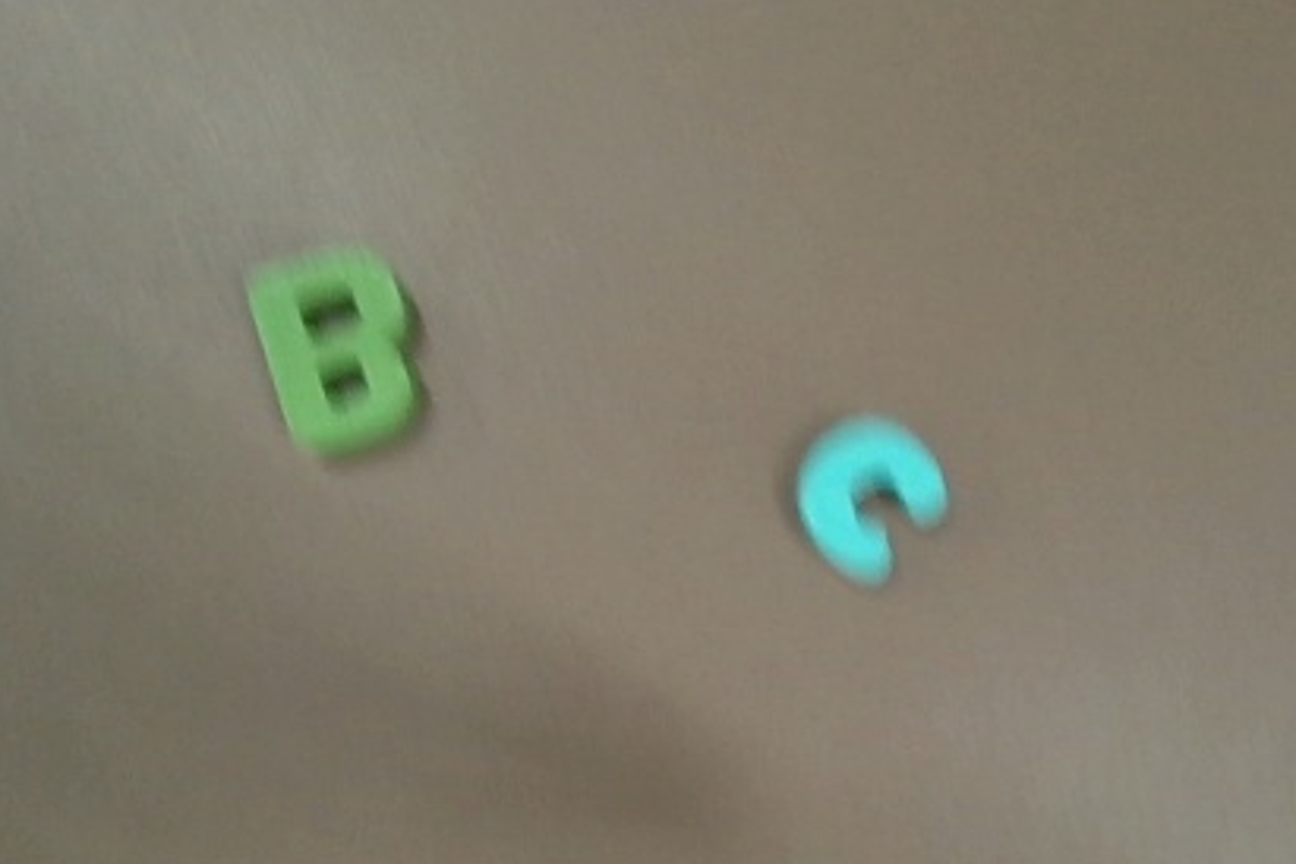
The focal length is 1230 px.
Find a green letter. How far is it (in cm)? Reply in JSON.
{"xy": [338, 323], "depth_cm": 21.0}
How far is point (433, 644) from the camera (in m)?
0.21
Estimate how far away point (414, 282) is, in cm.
21.4
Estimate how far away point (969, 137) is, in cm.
22.2
